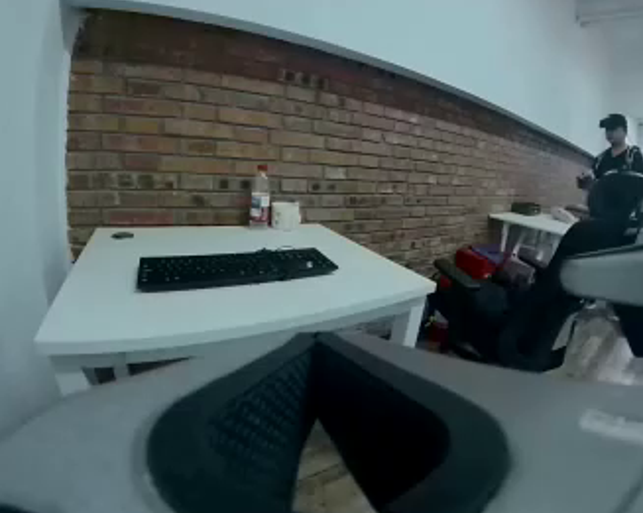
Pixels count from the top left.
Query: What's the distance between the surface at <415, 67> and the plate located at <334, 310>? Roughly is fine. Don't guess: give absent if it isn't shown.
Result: absent
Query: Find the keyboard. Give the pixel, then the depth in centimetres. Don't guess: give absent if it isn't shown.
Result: <233, 270>, 62 cm
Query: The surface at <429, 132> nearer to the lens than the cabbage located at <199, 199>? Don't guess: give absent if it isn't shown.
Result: absent
